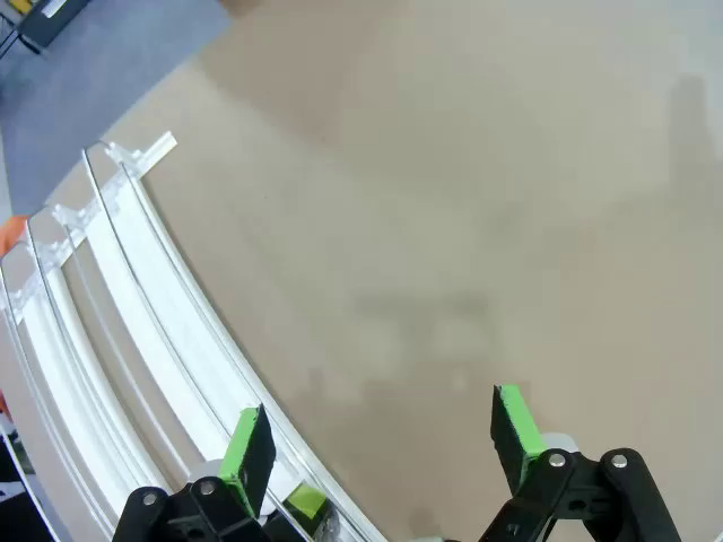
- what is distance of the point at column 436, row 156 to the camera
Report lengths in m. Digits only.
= 0.255
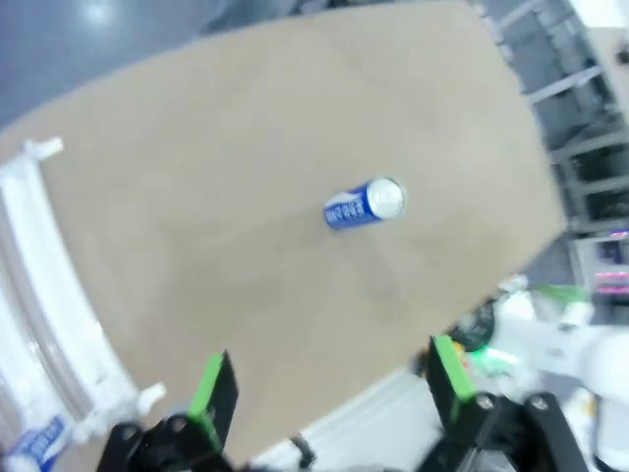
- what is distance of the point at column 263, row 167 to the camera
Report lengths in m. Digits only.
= 0.481
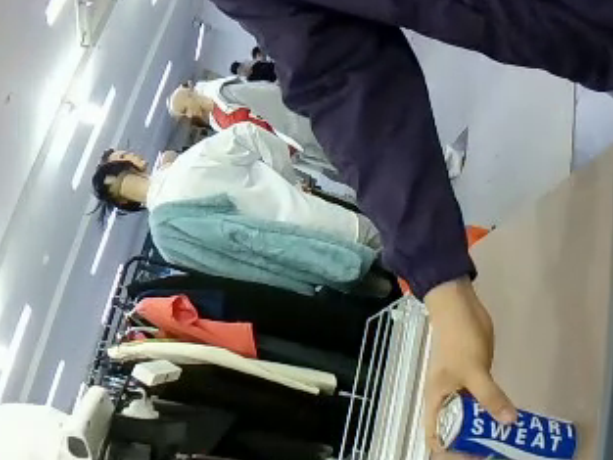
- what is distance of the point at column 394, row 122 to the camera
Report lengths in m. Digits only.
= 0.711
